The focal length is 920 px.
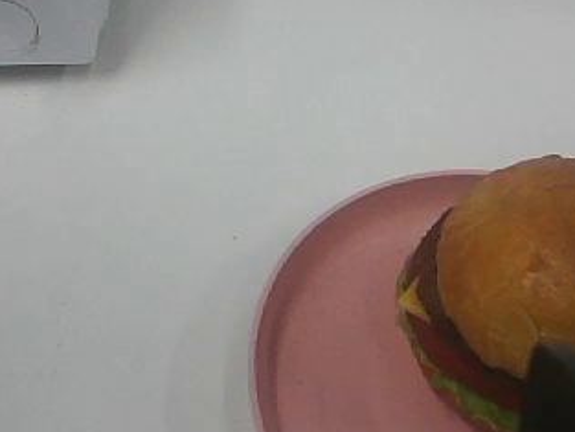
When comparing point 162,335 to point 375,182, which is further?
point 375,182

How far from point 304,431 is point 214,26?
27.7 centimetres

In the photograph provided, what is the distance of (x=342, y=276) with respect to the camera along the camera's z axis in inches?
16.26

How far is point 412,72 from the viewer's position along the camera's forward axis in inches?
20.67

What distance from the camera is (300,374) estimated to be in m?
0.383

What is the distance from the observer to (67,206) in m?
0.457

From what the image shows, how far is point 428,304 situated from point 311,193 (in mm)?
125

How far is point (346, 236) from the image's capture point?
16.55 inches

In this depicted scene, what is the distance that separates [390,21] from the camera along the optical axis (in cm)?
55.7

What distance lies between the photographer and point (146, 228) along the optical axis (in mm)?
447

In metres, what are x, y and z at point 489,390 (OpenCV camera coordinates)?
(0.074, 0.064, 0.346)

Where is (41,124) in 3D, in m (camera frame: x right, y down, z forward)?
(-0.135, -0.050, 0.497)

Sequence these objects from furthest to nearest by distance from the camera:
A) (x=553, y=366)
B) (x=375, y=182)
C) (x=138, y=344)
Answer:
(x=375, y=182)
(x=138, y=344)
(x=553, y=366)

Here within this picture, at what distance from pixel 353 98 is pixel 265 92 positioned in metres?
0.050

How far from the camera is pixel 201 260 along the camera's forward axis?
0.435m

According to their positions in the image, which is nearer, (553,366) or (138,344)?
(553,366)

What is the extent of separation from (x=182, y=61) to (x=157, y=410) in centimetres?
22.6

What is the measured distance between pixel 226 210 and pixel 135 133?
0.076m

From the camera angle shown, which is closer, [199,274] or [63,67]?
[199,274]

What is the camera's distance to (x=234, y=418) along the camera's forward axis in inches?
15.01

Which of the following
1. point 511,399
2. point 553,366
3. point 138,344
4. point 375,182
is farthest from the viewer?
point 375,182

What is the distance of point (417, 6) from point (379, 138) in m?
0.121

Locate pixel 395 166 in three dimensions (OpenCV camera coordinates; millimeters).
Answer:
(56, -26, 476)
